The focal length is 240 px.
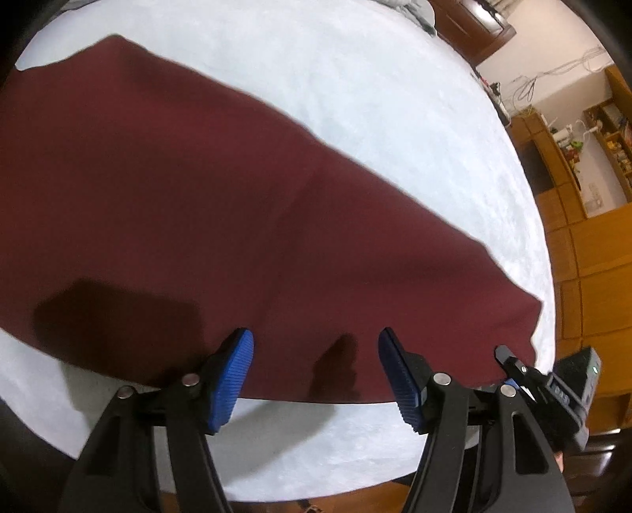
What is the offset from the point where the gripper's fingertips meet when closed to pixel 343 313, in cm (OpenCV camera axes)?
(1.6, -0.8, 1.1)

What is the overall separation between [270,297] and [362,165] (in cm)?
12.4

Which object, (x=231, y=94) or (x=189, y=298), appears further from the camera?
(x=231, y=94)

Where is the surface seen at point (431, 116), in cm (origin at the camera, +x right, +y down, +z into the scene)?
(17.9, -23.6, 29.1)

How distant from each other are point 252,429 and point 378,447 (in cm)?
9.1

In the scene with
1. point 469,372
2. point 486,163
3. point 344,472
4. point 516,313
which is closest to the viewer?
point 344,472

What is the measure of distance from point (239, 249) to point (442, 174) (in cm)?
24.2

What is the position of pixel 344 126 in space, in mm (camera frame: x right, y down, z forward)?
(26, -125, 189)

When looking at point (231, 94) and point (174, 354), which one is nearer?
point (174, 354)

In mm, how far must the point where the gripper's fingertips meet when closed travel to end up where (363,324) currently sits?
34

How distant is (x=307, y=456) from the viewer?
114 mm

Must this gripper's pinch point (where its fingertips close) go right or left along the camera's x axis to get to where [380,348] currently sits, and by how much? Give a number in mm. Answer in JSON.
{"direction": "right", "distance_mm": 32}

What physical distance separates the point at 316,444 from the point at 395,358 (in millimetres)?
81

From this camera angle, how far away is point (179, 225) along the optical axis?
0.354 feet

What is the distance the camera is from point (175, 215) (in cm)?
10.8

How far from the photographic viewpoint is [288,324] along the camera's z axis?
0.416ft

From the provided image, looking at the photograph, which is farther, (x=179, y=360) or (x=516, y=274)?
(x=516, y=274)

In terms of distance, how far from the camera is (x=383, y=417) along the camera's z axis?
5.53 inches

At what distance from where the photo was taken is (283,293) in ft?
0.42

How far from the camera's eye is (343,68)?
22.7 cm

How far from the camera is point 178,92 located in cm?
11.6

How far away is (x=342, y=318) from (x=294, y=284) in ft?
0.12

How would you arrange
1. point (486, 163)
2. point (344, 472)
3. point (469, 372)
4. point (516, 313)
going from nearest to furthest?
point (344, 472) < point (469, 372) < point (516, 313) < point (486, 163)

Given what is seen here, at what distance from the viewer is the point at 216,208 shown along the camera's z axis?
11.8 centimetres

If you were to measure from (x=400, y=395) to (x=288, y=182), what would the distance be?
0.13 metres

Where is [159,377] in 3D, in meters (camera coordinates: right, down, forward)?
(-0.076, 0.054, 0.091)

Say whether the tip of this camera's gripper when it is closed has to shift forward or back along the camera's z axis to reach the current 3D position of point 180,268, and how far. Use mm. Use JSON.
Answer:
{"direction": "back", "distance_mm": 25}
